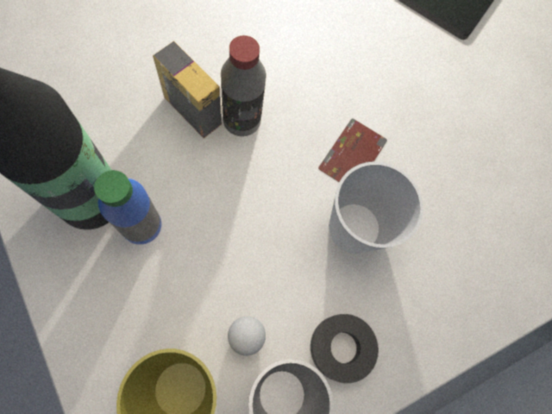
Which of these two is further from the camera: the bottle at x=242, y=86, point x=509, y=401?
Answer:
Point x=509, y=401.
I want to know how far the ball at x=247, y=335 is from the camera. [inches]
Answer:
17.8 inches.
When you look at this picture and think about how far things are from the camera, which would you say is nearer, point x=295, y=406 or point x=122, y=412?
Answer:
Point x=122, y=412.
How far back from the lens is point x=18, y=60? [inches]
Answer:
22.2 inches.
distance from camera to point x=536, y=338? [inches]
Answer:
56.4 inches.
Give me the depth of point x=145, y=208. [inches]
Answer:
16.9 inches.
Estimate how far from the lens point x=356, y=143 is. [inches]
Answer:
22.5 inches.
